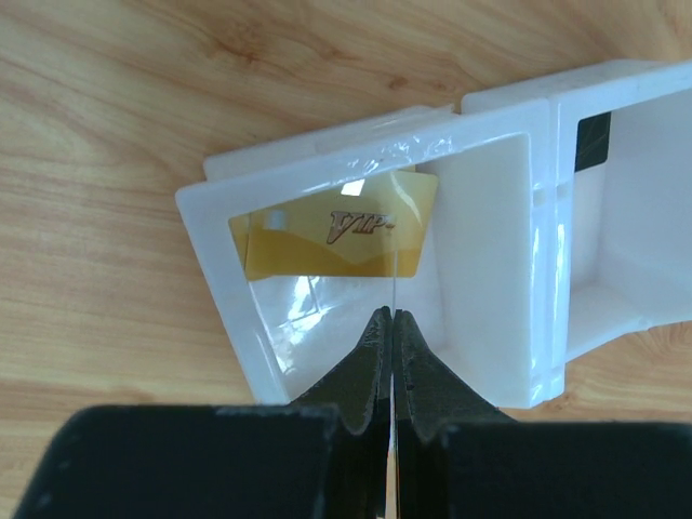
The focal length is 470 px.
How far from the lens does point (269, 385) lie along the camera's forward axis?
157 millimetres

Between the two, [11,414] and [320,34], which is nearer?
[320,34]

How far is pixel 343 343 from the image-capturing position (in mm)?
258

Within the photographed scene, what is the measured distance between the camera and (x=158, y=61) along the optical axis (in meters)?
0.180

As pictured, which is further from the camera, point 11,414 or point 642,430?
point 11,414

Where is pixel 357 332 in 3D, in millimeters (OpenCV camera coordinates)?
(7, 40, 258)

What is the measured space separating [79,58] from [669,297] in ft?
1.004

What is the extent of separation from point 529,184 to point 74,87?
0.540 feet

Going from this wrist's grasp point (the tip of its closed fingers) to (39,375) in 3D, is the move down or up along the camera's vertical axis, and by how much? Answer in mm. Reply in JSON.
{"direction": "down", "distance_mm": 31}

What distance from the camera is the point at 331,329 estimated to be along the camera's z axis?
0.251m

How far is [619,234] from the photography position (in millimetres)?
275

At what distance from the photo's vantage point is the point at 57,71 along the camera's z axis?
0.172m

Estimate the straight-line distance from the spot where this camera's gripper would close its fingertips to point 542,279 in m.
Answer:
0.071

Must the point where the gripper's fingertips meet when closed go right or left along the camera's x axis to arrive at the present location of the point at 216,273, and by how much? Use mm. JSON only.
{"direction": "left", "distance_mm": 51}

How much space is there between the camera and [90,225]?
195mm

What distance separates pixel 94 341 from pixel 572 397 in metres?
0.334

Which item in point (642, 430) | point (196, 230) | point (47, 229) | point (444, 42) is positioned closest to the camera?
point (642, 430)

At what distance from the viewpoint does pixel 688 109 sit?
20.9 centimetres

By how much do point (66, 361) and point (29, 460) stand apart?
0.175 feet

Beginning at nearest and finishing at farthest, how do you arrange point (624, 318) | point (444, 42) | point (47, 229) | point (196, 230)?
1. point (196, 230)
2. point (47, 229)
3. point (444, 42)
4. point (624, 318)

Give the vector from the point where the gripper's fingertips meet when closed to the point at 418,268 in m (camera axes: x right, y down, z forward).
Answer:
(0.025, -0.014, 0.104)

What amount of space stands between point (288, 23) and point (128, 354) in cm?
15.8

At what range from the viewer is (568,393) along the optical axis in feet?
1.158

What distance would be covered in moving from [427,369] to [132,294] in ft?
0.522

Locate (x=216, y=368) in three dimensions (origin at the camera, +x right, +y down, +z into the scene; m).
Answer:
(-0.063, 0.054, 0.238)

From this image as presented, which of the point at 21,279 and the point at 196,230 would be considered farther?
the point at 21,279

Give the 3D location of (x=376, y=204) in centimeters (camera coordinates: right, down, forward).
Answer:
(1.5, -2.5, 21.7)
